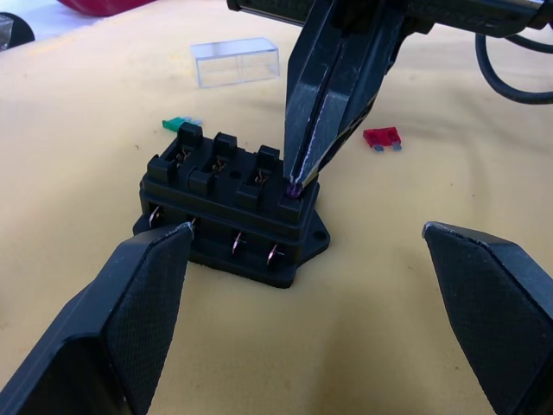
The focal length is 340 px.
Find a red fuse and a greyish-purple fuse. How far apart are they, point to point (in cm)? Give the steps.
Red fuse: pixel (383, 137), depth ≈ 20.3 cm
Greyish-purple fuse: pixel (295, 186), depth ≈ 11.8 cm
Offset across the image ≈ 6.8 cm
Depth offset = 20.3 − 11.8 = 8.5 cm
Straight-line distance = √(offset across the image² + depth offset²) = √(6.8² + 8.5²) = 10.9 cm
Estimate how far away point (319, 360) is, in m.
0.108
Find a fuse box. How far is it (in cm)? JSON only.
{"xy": [232, 202], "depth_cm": 12.6}
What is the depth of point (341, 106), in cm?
10.3
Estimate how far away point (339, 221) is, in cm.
15.4
